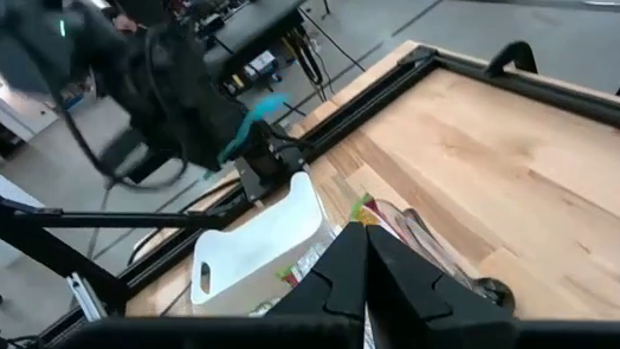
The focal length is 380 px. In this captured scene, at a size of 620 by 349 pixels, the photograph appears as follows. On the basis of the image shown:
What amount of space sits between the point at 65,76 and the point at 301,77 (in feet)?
10.838

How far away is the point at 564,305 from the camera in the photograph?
0.319m

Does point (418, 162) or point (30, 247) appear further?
point (30, 247)

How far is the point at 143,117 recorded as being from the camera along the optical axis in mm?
392

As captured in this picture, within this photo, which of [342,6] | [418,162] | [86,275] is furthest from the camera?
[342,6]

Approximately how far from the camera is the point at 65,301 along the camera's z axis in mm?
2931

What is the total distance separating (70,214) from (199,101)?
38.0 cm

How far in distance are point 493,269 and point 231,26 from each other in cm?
119.0

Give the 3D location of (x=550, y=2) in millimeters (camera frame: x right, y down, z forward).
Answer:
(1507, -1074, 2307)

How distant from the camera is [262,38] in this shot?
110.3 cm

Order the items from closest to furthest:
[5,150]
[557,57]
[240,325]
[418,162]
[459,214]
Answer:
[240,325], [459,214], [418,162], [557,57], [5,150]

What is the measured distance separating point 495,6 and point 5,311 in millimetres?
4527

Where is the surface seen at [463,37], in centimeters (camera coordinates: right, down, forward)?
(105.9, -94.7, 259.0)

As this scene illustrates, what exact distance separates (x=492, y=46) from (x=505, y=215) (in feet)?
7.451

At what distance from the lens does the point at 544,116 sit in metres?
0.481

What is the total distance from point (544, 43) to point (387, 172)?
204.3 cm

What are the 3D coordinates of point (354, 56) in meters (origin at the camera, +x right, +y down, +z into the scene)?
(0.391, -1.033, 3.345)

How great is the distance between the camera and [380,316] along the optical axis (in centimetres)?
8.4

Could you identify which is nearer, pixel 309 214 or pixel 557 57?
pixel 309 214

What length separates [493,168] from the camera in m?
0.468

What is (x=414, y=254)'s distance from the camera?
8.2 centimetres

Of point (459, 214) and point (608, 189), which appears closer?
point (608, 189)

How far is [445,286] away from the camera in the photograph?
0.220ft
